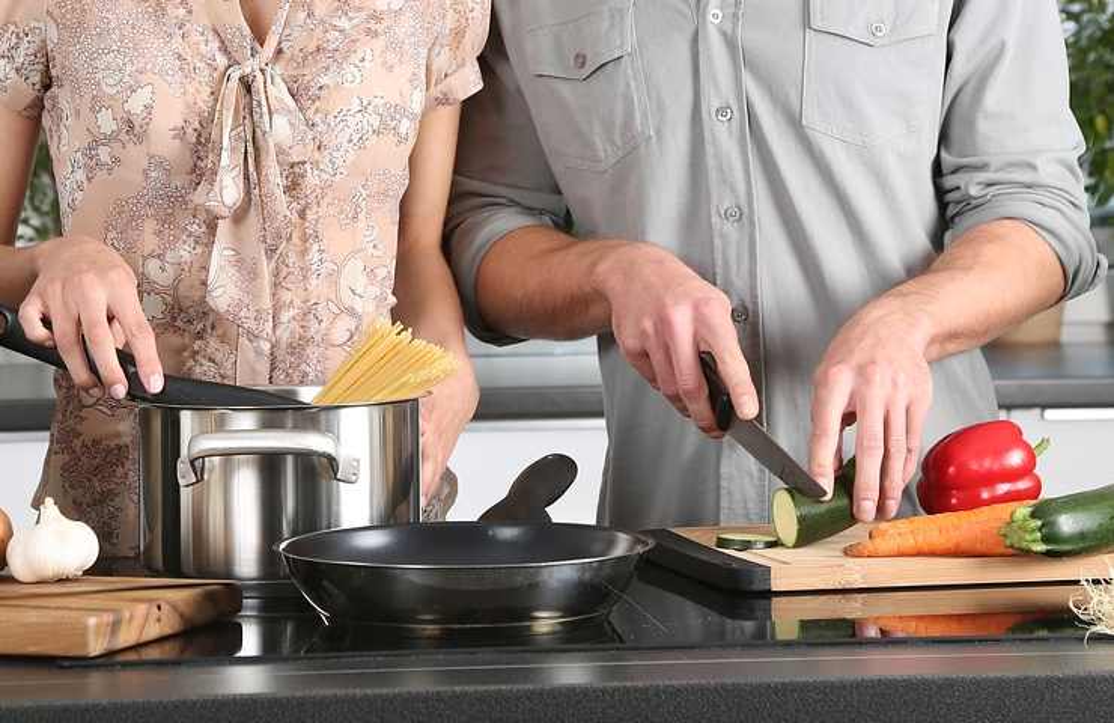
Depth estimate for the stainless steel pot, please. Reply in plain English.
The distance between the lens and the stainless steel pot is 1.74 m.
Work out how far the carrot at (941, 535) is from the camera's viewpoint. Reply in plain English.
The carrot at (941, 535) has a depth from the camera of 1.86 m.
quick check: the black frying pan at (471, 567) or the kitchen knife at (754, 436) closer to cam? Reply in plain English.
Of the black frying pan at (471, 567) and the kitchen knife at (754, 436), nearest the camera position is the black frying pan.
